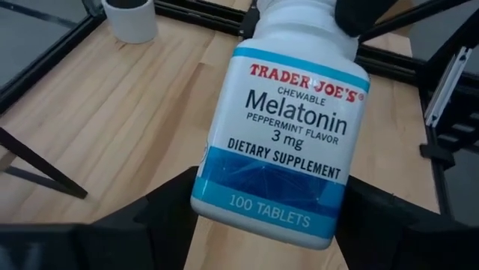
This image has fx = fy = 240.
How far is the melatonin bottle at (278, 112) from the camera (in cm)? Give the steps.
Physical size ≈ 4.7 cm
Endpoints: (219, 98), (358, 133)
Size in pixels = sqrt((358 - 219)^2 + (133 - 98)^2) = 143 px
Distance from the camera = focal length * physical size / size in pixels = 240 * 4.7 / 143 = 7.9 cm
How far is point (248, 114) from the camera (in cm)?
7.8
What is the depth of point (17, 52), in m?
1.546
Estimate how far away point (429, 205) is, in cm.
39.1
